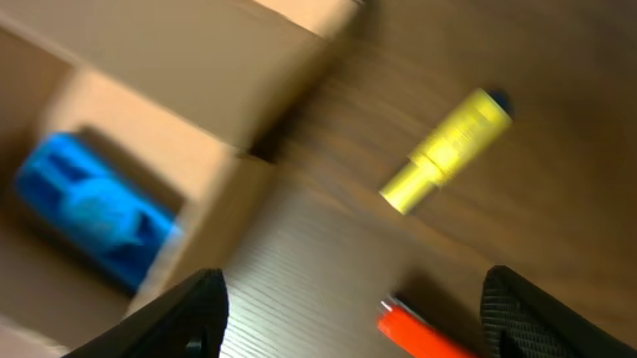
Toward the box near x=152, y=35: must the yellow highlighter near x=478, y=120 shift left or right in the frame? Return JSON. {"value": "left"}
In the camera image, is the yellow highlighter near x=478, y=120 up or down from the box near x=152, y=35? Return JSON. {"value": "down"}
